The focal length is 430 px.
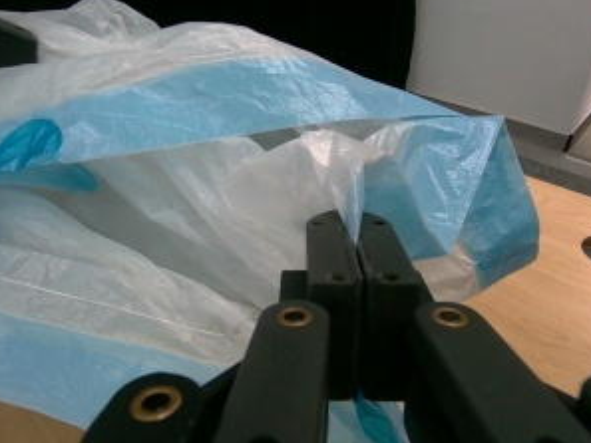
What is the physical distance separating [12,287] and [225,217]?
88 millimetres

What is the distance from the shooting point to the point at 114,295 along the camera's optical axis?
15.3 cm

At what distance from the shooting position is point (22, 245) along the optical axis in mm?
164

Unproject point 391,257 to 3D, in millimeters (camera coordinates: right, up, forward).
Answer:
(19, -7, 86)

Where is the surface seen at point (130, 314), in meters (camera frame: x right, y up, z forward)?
(-0.057, -0.032, 0.149)

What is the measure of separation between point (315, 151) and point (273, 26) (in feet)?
5.22

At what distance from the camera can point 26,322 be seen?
5.97 inches

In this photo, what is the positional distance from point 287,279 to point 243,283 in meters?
0.06

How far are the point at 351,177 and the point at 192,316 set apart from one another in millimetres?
74

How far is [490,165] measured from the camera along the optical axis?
0.14 m

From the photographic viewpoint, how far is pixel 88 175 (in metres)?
0.16

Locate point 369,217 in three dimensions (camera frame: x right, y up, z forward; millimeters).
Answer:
(19, 1, 108)

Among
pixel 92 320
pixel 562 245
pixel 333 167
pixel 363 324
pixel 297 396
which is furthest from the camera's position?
pixel 562 245

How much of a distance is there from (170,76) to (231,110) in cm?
2.4

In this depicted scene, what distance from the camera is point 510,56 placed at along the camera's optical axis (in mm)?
1646

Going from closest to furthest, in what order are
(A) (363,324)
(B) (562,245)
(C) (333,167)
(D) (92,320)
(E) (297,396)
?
(E) (297,396)
(A) (363,324)
(C) (333,167)
(D) (92,320)
(B) (562,245)

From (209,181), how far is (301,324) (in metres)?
0.08

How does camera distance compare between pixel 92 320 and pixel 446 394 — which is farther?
pixel 92 320

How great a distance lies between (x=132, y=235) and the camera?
16.1 centimetres

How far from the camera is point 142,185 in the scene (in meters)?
0.15

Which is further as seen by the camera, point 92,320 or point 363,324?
point 92,320

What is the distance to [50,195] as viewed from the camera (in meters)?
0.16
